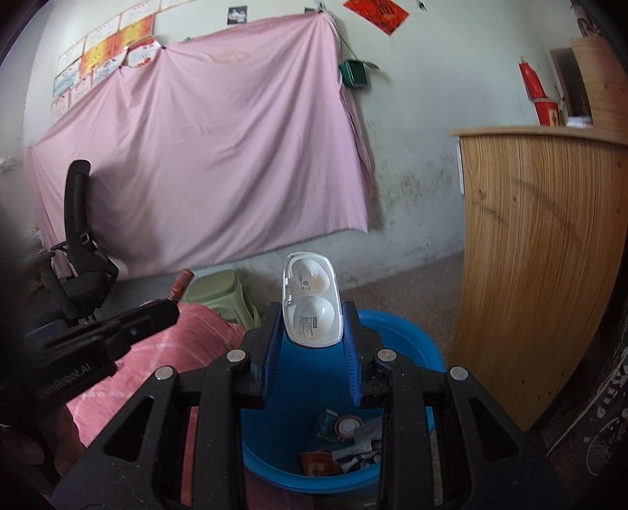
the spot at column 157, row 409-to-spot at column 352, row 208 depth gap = 41 inches
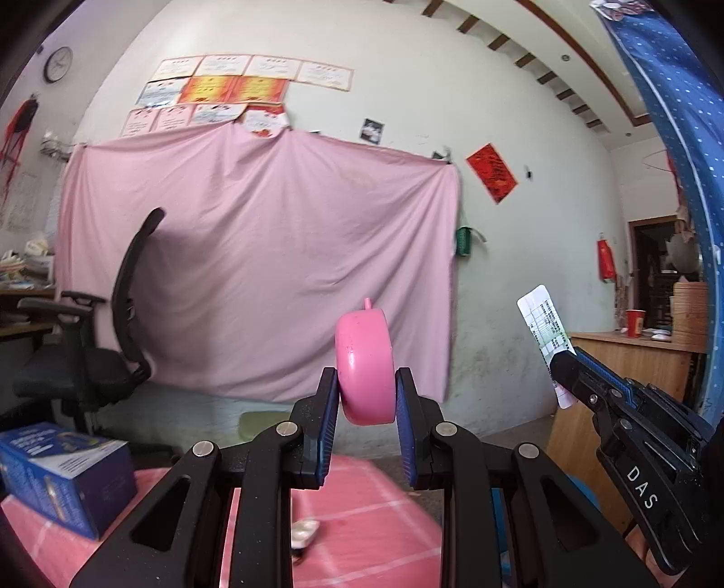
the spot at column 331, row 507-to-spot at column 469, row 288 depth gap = 43 inches
